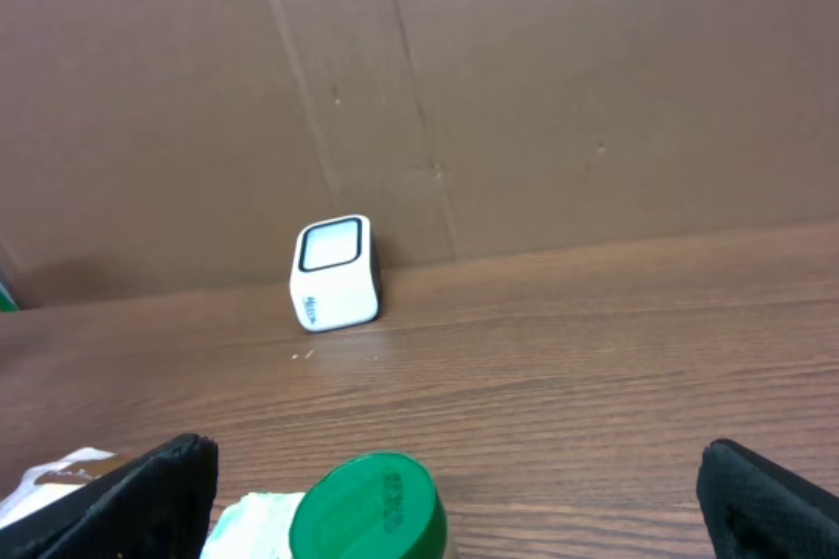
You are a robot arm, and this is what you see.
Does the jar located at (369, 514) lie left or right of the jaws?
Left.
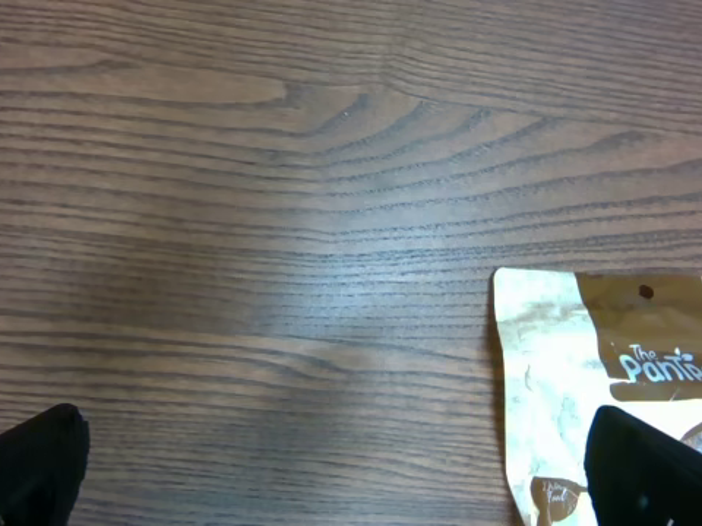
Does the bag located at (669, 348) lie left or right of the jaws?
Right.
